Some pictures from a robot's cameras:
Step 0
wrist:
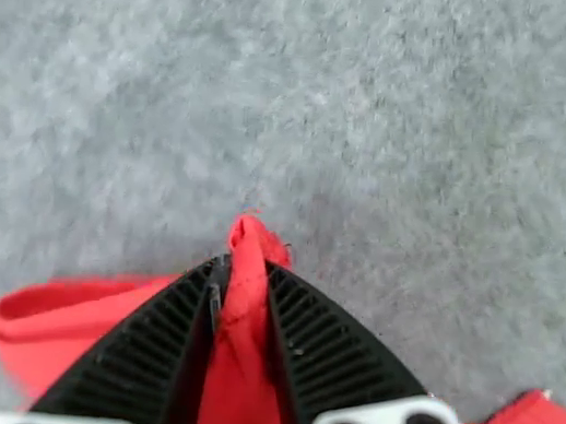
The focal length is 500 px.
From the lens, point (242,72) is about 18.6 cm away.
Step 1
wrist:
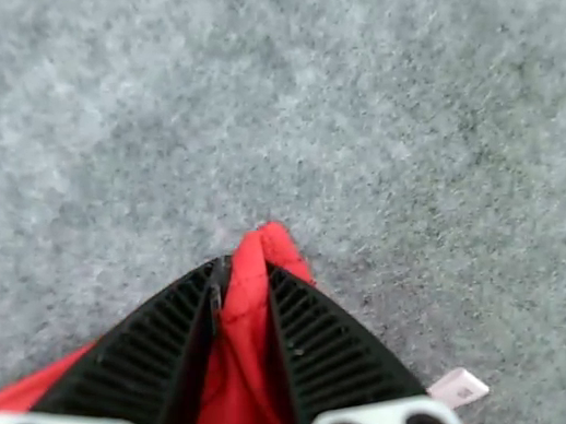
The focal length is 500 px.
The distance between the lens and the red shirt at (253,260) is 12.7 cm.
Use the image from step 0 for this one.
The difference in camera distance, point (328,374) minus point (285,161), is -10.5 cm.
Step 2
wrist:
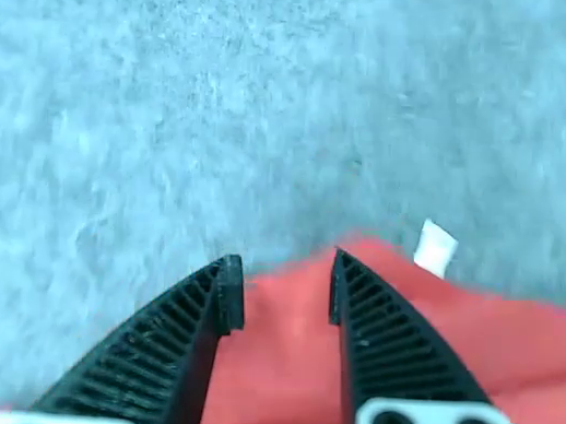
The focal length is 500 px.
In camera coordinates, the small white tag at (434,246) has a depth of 17.6 cm.
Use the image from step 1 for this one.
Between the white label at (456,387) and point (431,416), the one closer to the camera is point (431,416).
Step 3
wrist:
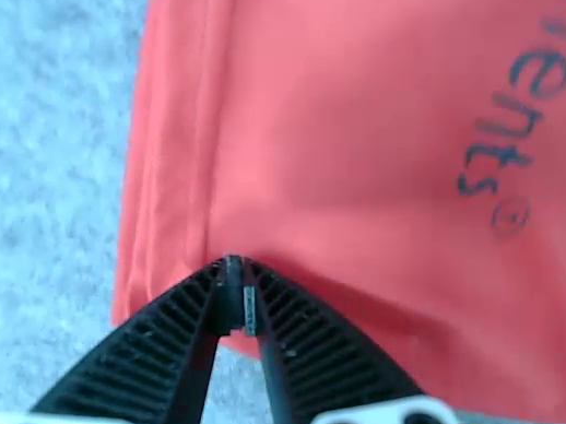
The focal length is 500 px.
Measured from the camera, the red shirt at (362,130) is 11.8 cm away.
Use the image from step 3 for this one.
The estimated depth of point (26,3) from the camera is 11.6 cm.
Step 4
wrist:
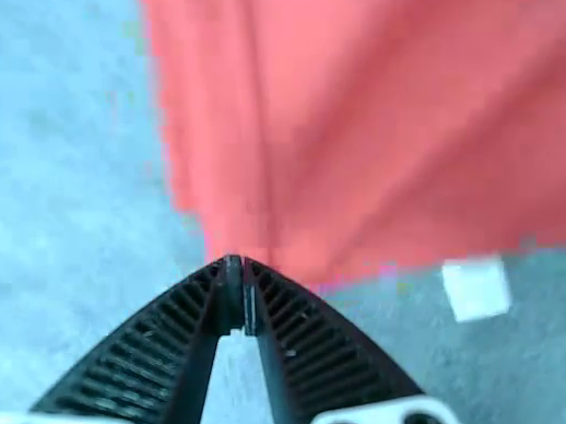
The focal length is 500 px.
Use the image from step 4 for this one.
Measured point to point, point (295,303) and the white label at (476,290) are 8.5 cm apart.
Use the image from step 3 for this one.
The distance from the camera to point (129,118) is 13.1 cm.
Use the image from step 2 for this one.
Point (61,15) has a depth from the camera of 14.8 cm.
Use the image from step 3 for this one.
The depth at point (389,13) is 10.6 cm.
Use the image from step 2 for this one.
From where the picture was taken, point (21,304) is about 15.2 cm away.
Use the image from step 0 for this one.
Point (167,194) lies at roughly 18.9 cm from the camera.
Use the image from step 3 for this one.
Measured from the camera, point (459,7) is 10.6 cm away.
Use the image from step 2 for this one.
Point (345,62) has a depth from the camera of 16.3 cm.
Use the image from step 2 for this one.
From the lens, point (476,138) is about 17.4 cm away.
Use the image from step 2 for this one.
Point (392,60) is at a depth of 16.6 cm.
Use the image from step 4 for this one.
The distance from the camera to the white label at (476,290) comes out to 16.8 cm.
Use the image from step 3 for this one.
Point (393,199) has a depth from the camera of 12.6 cm.
